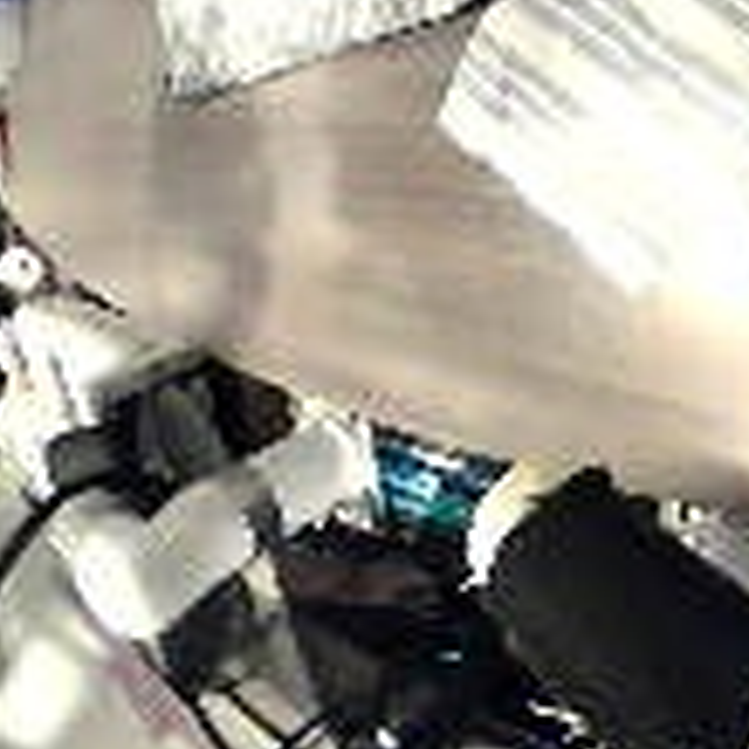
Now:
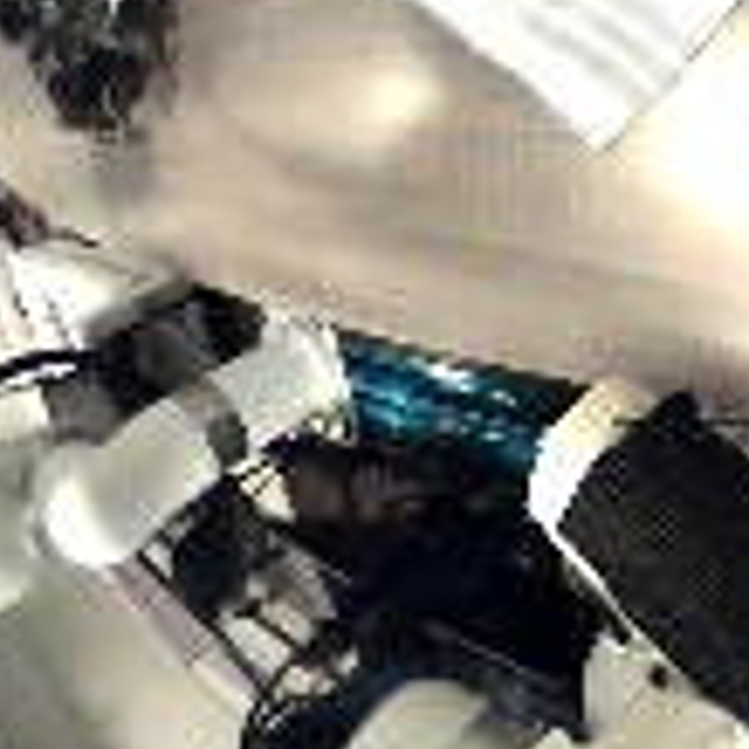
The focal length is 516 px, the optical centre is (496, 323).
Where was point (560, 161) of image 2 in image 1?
[599, 301]
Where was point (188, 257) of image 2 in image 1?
[243, 353]
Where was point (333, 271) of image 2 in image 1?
[389, 382]
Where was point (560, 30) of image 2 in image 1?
[603, 196]
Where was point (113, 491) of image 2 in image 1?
[158, 565]
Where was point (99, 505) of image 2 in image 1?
[145, 578]
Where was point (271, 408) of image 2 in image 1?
[305, 495]
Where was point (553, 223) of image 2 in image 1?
[592, 352]
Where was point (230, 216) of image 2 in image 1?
[285, 317]
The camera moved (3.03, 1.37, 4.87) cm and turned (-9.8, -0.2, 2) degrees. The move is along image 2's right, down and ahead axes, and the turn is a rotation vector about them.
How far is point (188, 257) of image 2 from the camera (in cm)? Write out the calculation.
In image 1: (243, 353)
Lens distortion: too large to triangulate
Depth ≈ 46.6 cm
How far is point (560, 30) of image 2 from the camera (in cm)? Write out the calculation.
In image 1: (603, 196)
Lens distortion: too large to triangulate
Depth ≈ 18.7 cm
